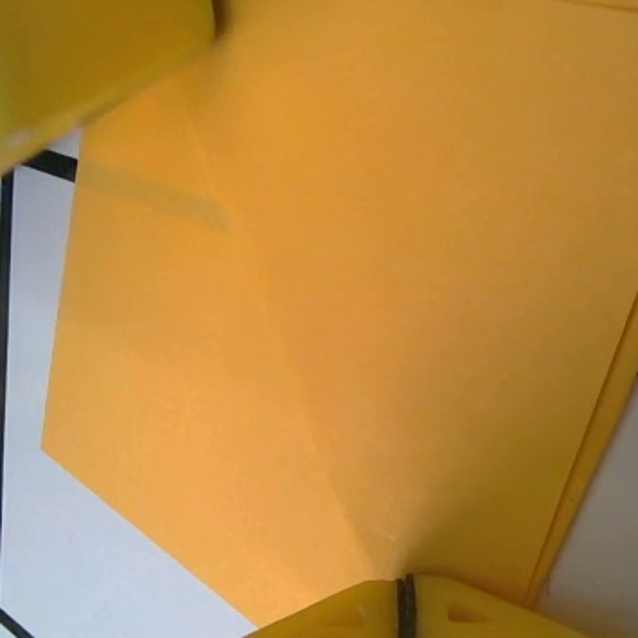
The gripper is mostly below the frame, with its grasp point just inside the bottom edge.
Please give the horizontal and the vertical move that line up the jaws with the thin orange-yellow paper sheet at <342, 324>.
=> Slide 0.9 cm left and 3.4 cm up.
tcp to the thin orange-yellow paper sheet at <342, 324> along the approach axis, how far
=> 1.8 cm more.
